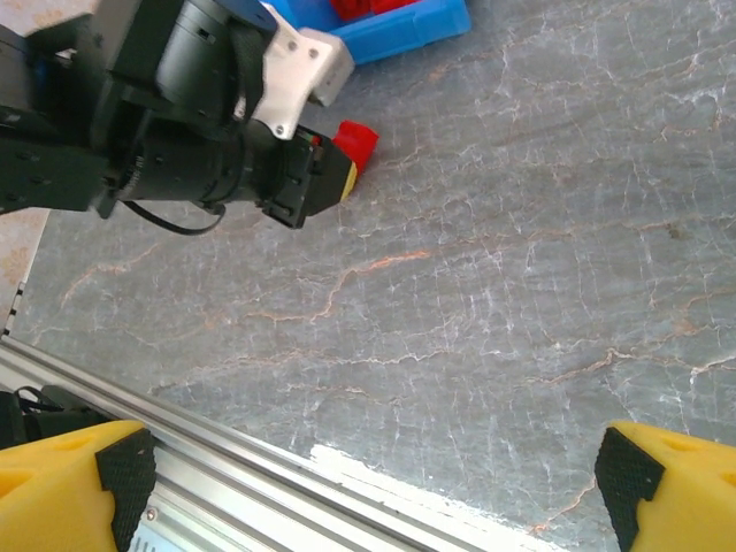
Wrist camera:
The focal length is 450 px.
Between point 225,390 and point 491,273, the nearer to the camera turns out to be point 491,273.
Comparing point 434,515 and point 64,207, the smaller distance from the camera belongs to point 64,207.
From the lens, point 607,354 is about three hundred three millimetres away.
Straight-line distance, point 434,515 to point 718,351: two hundred twenty-one millimetres.
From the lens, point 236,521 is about four hundred millimetres away.
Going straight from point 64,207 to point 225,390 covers two hundred sixty-three millimetres.
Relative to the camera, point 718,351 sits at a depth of two hundred seventy-eight millimetres.
